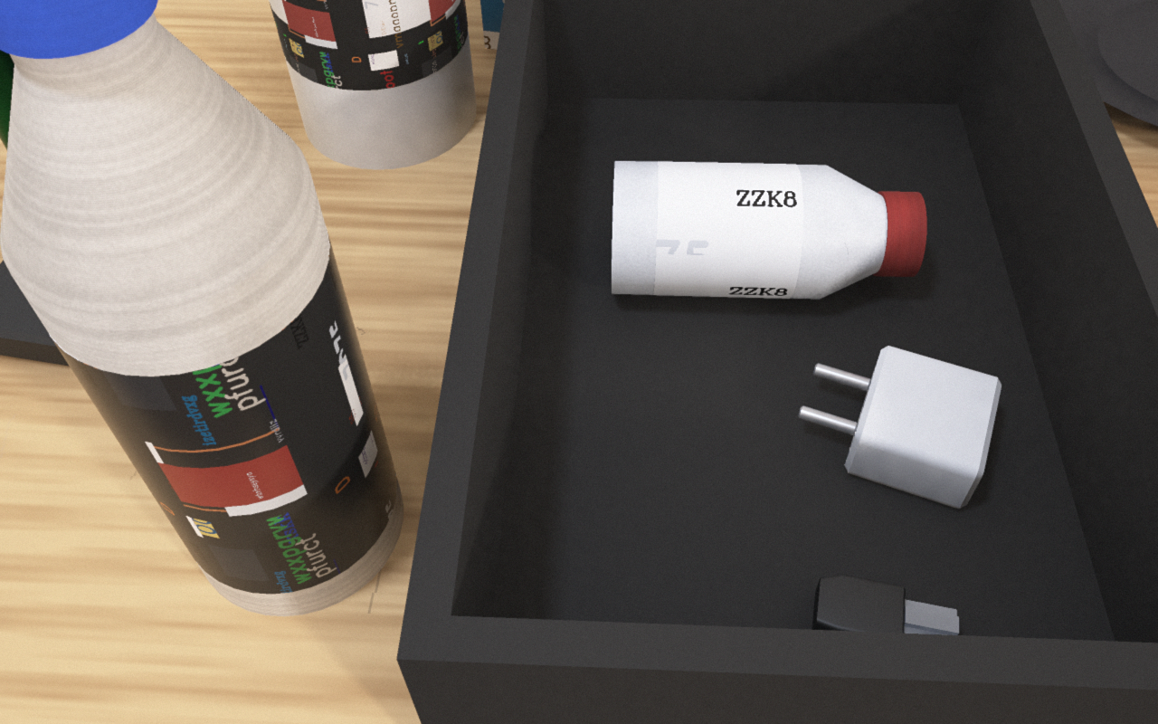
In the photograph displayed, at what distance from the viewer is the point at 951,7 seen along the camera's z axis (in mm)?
412

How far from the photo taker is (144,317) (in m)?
0.201

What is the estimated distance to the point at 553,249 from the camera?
15.62 inches

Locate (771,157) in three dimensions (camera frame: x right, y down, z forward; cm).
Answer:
(8.0, -8.5, 42.8)

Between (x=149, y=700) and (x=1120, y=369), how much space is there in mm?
293

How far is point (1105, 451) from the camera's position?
11.96 inches

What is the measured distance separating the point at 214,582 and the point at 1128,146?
1.298 ft

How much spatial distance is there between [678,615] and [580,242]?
15.8cm

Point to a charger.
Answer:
[917,424]

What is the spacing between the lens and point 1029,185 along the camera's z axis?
1.203ft

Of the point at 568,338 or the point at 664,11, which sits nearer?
the point at 568,338

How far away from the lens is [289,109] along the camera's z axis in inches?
18.04

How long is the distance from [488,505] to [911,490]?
5.29 inches

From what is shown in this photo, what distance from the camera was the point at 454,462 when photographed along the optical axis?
25.0cm

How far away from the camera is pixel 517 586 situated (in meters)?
0.308

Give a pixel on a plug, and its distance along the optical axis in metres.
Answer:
[877,608], 0.289 metres

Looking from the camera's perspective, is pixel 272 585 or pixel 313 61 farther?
pixel 313 61

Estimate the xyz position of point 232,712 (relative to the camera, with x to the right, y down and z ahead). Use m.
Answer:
(-0.097, 0.098, 0.289)
